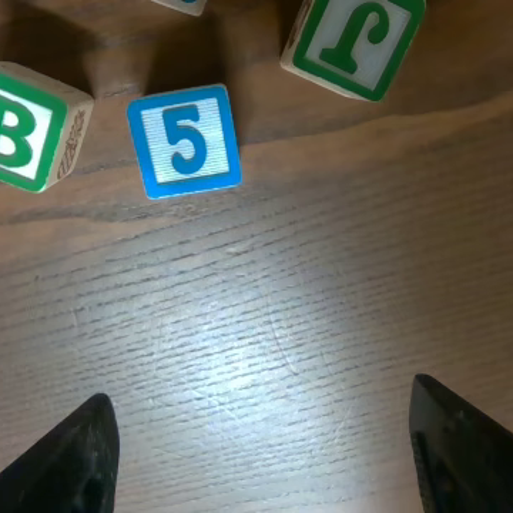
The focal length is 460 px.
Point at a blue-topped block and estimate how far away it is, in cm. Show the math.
Position in the image: (183, 126)
Edges: (175, 91), (193, 191)
Size in the image = √((193 - 175)² + (191 - 91)²) = 102 px
True size ≈ 2.9 cm
Distance from the camera = focal length · true size / size in the image = 460 · 2.9 / 102 = 13.1 cm
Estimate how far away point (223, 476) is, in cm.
22.6
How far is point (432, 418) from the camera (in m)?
0.083
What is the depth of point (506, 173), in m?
0.178
